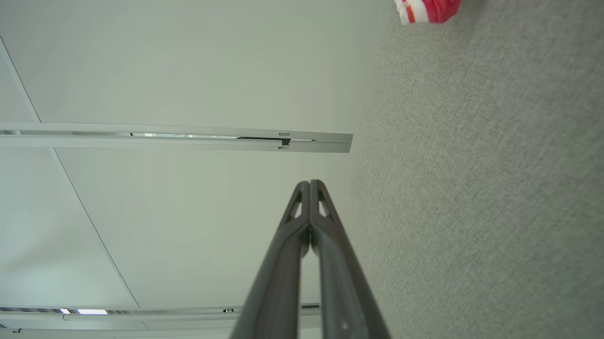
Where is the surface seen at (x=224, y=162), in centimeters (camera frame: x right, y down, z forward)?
(-26.2, -2.2, 80.7)

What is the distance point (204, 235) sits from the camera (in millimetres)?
968

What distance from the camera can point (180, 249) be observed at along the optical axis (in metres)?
0.994

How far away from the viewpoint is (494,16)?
0.145 m

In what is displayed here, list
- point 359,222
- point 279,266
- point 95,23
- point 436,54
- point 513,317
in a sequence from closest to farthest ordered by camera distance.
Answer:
point 279,266
point 513,317
point 436,54
point 359,222
point 95,23

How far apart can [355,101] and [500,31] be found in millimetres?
606

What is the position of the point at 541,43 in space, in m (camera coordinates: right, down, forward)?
(0.129, -0.067, 0.116)

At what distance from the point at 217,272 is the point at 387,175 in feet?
3.513

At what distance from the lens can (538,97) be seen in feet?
0.388

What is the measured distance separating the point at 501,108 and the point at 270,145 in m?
0.691

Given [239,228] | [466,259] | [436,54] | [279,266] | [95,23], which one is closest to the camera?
[279,266]

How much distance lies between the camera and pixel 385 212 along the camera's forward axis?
0.910 feet

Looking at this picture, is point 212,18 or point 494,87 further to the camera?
point 212,18

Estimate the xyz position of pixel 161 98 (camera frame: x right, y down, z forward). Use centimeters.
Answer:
(-41.9, -21.3, 69.5)

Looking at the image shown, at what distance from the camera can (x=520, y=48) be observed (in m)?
0.128

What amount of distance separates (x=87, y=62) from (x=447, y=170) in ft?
2.952

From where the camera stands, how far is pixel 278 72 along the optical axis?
0.678 meters

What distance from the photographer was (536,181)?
119 mm

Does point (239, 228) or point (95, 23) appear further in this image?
point (239, 228)

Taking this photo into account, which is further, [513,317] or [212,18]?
[212,18]

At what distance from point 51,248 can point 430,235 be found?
138.3 cm

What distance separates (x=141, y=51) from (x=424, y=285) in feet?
2.686

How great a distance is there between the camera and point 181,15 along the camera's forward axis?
0.596 m
